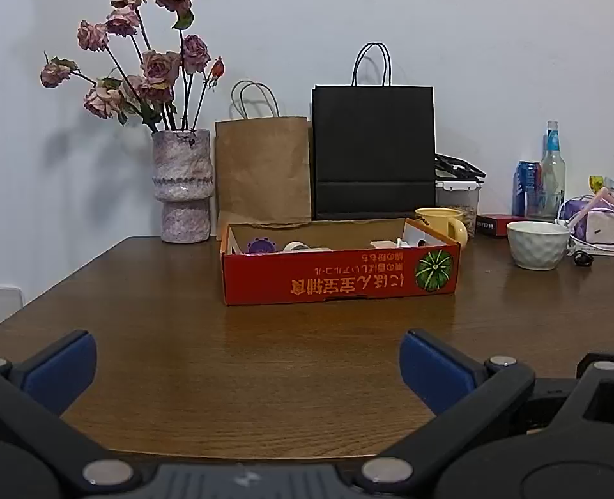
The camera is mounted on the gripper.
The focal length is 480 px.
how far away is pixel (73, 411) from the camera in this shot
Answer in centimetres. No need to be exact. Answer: 35cm
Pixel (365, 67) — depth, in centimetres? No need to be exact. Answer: 103cm
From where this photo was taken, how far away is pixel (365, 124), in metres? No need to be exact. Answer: 0.95m
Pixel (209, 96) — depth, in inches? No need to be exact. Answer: 41in
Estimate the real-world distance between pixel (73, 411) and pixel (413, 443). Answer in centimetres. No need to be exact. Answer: 37cm
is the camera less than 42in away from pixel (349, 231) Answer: Yes
